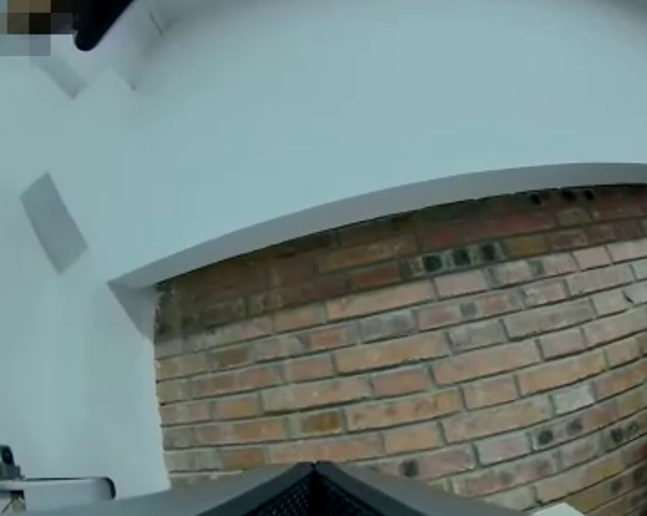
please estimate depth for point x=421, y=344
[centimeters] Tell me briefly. Measured from the camera, point x=421, y=344 is 52.0 cm away.
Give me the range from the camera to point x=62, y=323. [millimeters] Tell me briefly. Relative to the camera, point x=62, y=323 sits at a depth of 498 mm.
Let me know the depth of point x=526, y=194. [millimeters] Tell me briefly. Seen from the camera, point x=526, y=194 lies at a depth of 623 mm.
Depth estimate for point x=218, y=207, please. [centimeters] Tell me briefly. The distance between the lens and point x=218, y=207 is 57.8 cm.
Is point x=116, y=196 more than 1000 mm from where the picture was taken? no
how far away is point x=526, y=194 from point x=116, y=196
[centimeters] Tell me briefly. The distance of point x=116, y=196 from point x=526, y=194 is about 108.1 cm.
